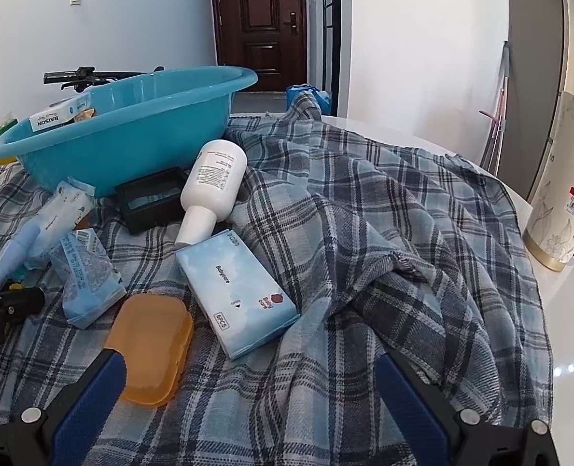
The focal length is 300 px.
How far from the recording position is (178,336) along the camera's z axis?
13.2 centimetres

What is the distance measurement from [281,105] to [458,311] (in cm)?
351.6

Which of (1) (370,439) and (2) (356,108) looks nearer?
(1) (370,439)

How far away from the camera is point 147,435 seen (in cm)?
10.1

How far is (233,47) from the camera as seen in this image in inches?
134.81

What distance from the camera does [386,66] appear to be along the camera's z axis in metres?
1.297

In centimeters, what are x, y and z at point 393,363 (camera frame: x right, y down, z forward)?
(3.8, 4.3, 9.0)

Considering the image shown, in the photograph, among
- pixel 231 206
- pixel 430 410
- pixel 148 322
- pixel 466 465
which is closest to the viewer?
pixel 466 465

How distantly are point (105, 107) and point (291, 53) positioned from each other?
12.512 feet

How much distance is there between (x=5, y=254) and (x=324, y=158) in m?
0.291

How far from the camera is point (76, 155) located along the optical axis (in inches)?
7.99

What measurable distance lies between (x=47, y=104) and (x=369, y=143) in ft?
4.016

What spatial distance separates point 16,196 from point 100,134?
22.2 centimetres

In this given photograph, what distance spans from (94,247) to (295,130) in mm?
297

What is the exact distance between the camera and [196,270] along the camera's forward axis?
0.160 m

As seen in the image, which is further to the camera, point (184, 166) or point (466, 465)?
point (184, 166)

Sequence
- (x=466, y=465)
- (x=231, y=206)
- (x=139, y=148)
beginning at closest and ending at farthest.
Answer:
(x=466, y=465) → (x=231, y=206) → (x=139, y=148)

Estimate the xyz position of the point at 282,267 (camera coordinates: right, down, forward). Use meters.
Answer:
(-0.002, 0.020, 0.173)

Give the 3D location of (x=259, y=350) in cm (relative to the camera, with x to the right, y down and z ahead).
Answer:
(-1.3, 5.8, 13.8)

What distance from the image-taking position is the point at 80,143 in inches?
7.69

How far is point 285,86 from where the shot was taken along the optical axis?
12.419ft

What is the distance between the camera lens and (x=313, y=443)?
0.097m

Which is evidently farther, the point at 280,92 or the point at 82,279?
the point at 280,92
